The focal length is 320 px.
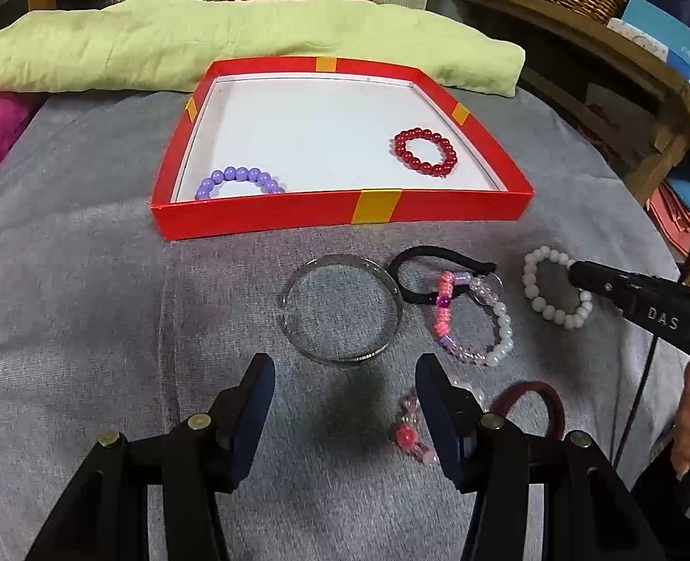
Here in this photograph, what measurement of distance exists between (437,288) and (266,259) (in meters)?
0.099

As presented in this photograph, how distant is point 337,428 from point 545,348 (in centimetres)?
13.3

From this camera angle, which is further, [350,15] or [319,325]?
[350,15]

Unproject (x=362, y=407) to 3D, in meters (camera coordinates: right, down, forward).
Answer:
(0.008, 0.058, 0.136)

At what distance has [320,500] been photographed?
0.111m

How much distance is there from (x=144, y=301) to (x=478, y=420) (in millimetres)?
167

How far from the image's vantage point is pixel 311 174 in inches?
8.63

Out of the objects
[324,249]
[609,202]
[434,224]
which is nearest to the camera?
[324,249]

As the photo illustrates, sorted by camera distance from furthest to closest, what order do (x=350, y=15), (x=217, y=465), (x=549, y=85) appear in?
(x=549, y=85)
(x=350, y=15)
(x=217, y=465)

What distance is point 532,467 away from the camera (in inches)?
2.42

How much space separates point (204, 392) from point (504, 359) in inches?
6.14

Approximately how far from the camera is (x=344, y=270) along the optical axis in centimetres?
17.8

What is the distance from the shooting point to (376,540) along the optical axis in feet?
0.342

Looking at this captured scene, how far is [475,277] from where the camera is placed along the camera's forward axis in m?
0.171

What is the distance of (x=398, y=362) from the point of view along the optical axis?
15.0 cm

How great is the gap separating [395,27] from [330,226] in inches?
15.83

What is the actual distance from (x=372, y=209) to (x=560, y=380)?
159 millimetres

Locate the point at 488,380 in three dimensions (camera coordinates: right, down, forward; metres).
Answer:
(0.076, 0.053, 0.149)

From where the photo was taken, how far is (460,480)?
67mm

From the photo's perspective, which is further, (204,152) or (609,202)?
(609,202)

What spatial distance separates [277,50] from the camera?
0.311 meters

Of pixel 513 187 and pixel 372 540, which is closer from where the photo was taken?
pixel 372 540

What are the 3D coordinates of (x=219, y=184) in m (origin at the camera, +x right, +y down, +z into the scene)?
(-0.088, -0.067, 0.204)
